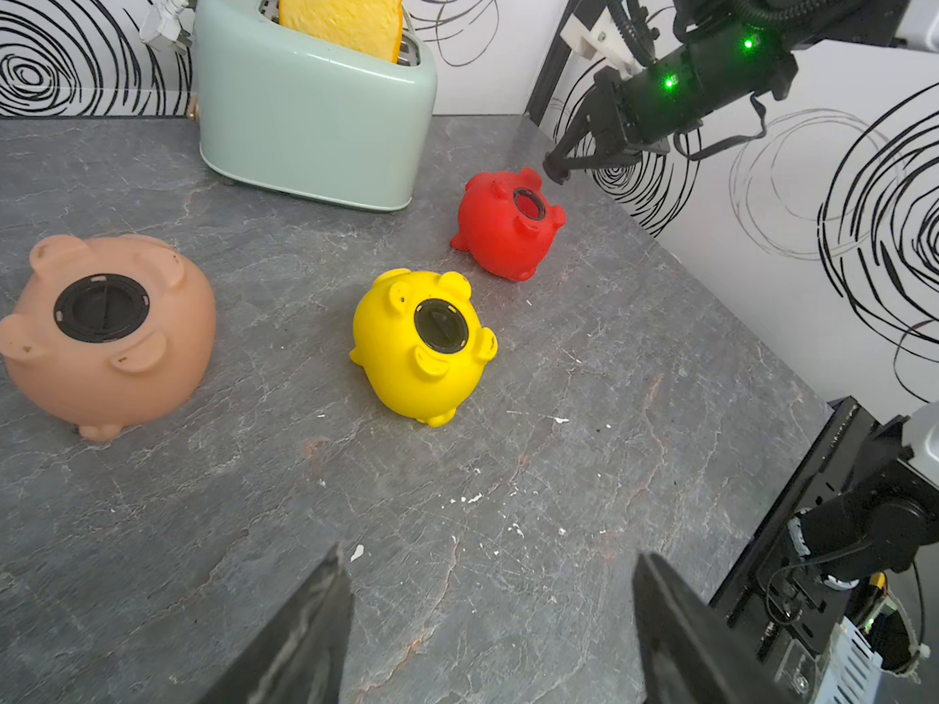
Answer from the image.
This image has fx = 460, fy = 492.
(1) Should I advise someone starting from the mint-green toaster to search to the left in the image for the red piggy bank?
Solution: no
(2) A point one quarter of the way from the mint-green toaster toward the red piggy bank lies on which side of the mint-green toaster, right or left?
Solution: right
